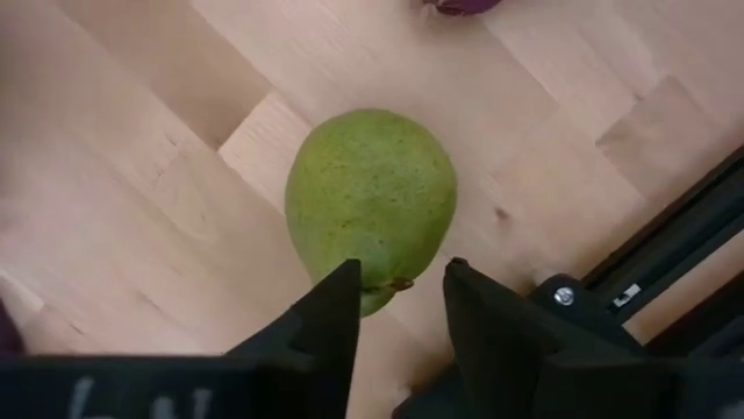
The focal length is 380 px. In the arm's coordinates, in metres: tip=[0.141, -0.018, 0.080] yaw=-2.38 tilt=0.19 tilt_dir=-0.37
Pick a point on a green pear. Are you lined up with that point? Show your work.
Green pear: at (371, 204)
Spot straight below the gripper: (407, 266)
Offset right in the picture ≈ -0.012 m
Offset up in the picture ≈ 0.018 m
Picture right, in the arm's axes = (cos(yaw), sin(yaw)) = (cos(-2.38), sin(-2.38)) = (-0.724, -0.690)
Picture up, in the arm's axes = (-sin(yaw), cos(yaw)) = (0.690, -0.724)
Move = offset right × picture right + offset up × picture up = -0.012 × (-0.724, -0.690) + 0.018 × (0.690, -0.724) = (0.021, -0.005) m
Goal = tip + move = (0.141, -0.018) + (0.021, -0.005) = (0.162, -0.023) m
Distance to move = √(0.021² + (-0.005)²) = 0.022 m
Lined up (within 0.02 m)? 0.022 ≥ 0.02, so no
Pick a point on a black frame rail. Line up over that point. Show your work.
Black frame rail: at (651, 243)
Spot straight below the gripper: (407, 266)
Offset right in the picture ≈ 0.120 m
Offset up in the picture ≈ -0.012 m (measured in the arm's xy plane; from this camera angle, the point appears above the landing spot)
Picture right, in the arm's axes = (cos(yaw), sin(yaw)) = (cos(-2.38), sin(-2.38)) = (-0.724, -0.690)
Picture up, in the arm's axes = (-sin(yaw), cos(yaw)) = (0.690, -0.724)
Move = offset right × picture right + offset up × picture up = 0.120 × (-0.724, -0.690) + (-0.012) × (0.690, -0.724) = (-0.095, -0.074) m
Goal = tip + move = (0.141, -0.018) + (-0.095, -0.074) = (0.046, -0.092) m
Distance to move = √((-0.095)² + (-0.074)²) = 0.120 m
Lined up before the move (within 0.02 m)? 0.120 ≥ 0.02, so no
